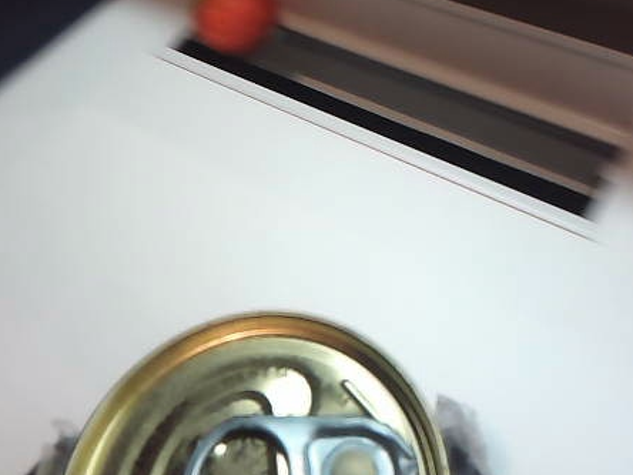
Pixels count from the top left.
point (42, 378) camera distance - 16.2 in.
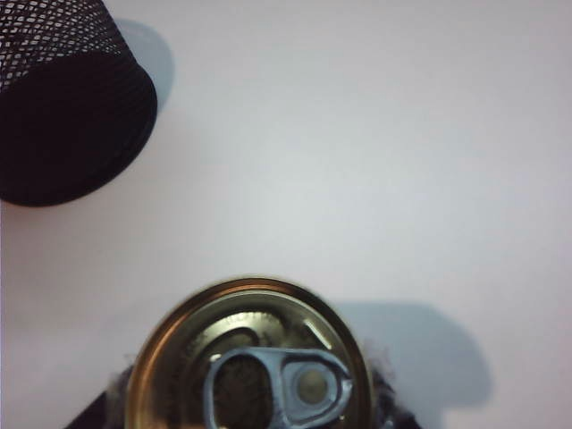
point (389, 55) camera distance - 7.0 in.
